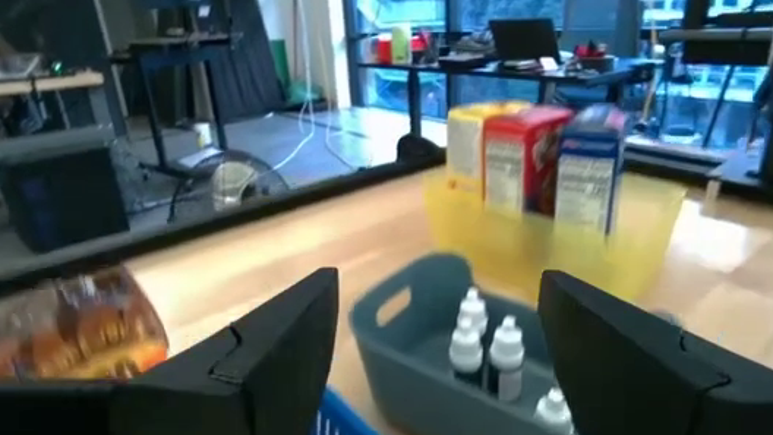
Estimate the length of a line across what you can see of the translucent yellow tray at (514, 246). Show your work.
Physical size: about 18.9 cm
Edges: (434, 238), (669, 238)
Size in pixels = 669 - 434 = 235 px
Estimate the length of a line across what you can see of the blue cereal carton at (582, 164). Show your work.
Physical size: about 4.1 cm
Edges: (558, 161), (619, 170)
Size in pixels = sqrt((619 - 558)^2 + (170 - 161)^2) = 62 px
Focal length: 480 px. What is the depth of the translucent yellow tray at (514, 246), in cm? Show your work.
Depth = focal length * physical size / size in pixels = 480 * 18.9 / 235 = 38.6 cm
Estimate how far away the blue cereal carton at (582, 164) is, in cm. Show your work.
Depth = focal length * physical size / size in pixels = 480 * 4.1 / 62 = 31.7 cm
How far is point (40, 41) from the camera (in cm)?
316.6
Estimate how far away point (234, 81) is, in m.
4.42
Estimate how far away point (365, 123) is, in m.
4.48
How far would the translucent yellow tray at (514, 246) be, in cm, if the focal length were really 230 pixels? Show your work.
Depth = focal length * physical size / size in pixels = 230 * 18.9 / 235 = 18.5 cm
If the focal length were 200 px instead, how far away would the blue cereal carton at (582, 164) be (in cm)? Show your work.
Depth = focal length * physical size / size in pixels = 200 * 4.1 / 62 = 13.2 cm
